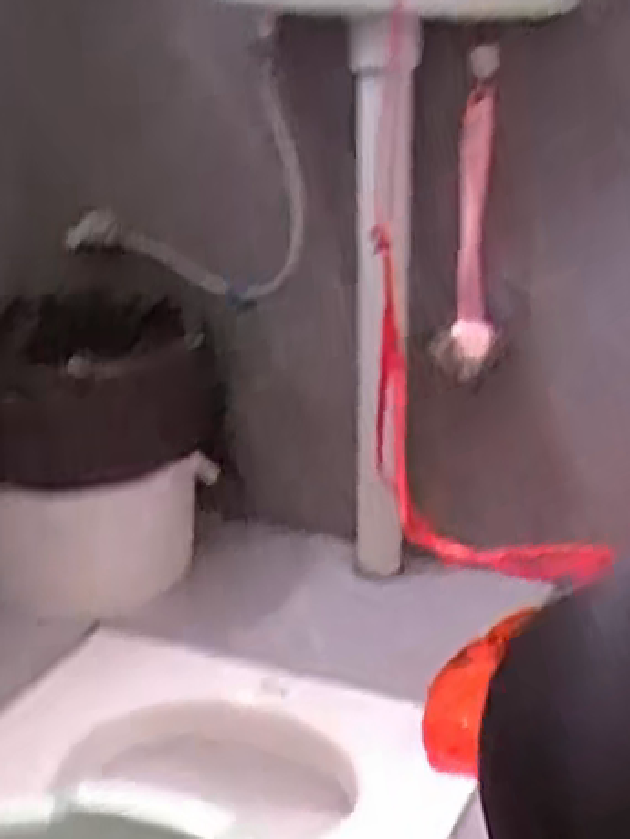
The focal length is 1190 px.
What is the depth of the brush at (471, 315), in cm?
113.5
